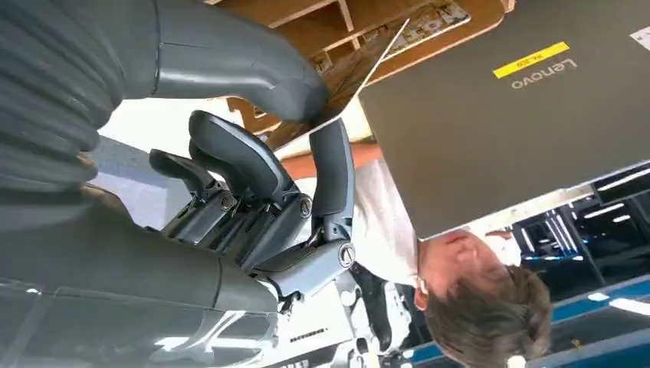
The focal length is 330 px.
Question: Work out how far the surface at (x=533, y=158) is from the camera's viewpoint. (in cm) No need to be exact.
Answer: 30 centimeters

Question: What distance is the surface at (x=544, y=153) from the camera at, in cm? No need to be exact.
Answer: 29 centimeters

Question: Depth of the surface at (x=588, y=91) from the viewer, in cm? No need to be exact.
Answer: 30 centimeters

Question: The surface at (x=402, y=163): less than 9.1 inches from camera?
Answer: no

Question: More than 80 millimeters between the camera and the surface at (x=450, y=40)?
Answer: yes

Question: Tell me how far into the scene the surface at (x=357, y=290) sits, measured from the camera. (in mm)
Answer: 1862 millimeters

